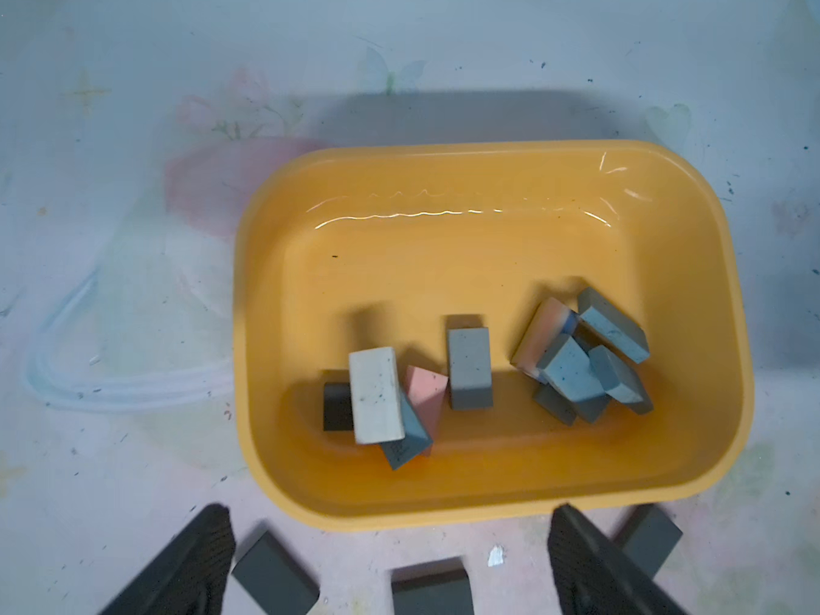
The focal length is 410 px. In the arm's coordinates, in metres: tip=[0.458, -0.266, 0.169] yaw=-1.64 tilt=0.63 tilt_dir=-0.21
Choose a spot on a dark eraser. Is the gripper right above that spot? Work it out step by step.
Dark eraser: pixel (338, 403)
Where the gripper would land: (373, 410)
Error right in the picture ≈ -0.019 m
Error up in the picture ≈ 0.000 m
Picture right, in the arm's axes = (cos(yaw), sin(yaw)) = (cos(-1.64), sin(-1.64)) = (-0.069, -0.998)
Picture up, in the arm's axes = (-sin(yaw), cos(yaw)) = (0.998, -0.069)
Move = error right * picture right + error up * picture up = -0.019 * (-0.069, -0.998) + 0.000 * (0.998, -0.069) = (0.001, 0.019) m
New position = tip + move = (0.458, -0.266) + (0.001, 0.019) = (0.459, -0.247) m
Distance to move = sqrt(0.001^2 + 0.019^2) = 0.019 m
Lined up (within 0.02 m)? 0.019 < 0.02, so yes
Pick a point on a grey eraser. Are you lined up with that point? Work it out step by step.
Grey eraser: pixel (468, 343)
Where the gripper would land: (373, 410)
Error right in the picture ≈ 0.056 m
Error up in the picture ≈ 0.031 m
Picture right, in the arm's axes = (cos(yaw), sin(yaw)) = (cos(-1.64), sin(-1.64)) = (-0.069, -0.998)
Picture up, in the arm's axes = (-sin(yaw), cos(yaw)) = (0.998, -0.069)
Move = error right * picture right + error up * picture up = 0.056 * (-0.069, -0.998) + 0.031 * (0.998, -0.069) = (0.027, -0.058) m
New position = tip + move = (0.458, -0.266) + (0.027, -0.058) = (0.485, -0.324) m
Distance to move = sqrt(0.027^2 + (-0.058)^2) = 0.064 m
Lined up (within 0.02 m)? 0.064 >= 0.02, so no
